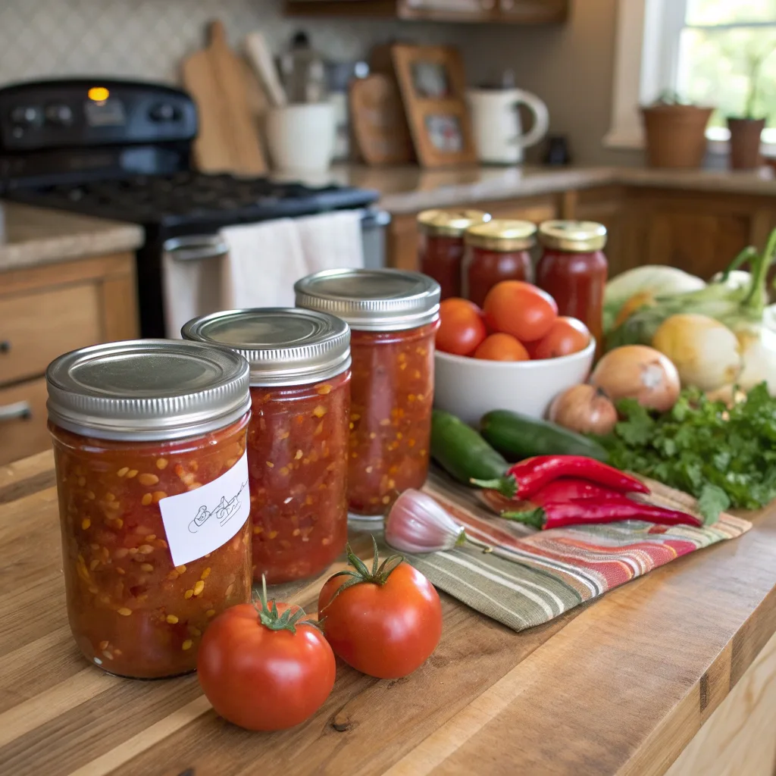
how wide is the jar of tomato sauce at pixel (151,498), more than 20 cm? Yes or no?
No
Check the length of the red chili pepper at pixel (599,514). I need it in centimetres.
My estimate is 11.8 cm.
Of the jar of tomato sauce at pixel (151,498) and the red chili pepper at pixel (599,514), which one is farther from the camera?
The red chili pepper is the more distant one.
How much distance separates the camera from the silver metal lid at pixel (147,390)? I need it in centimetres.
I'd estimate 63.7 cm.
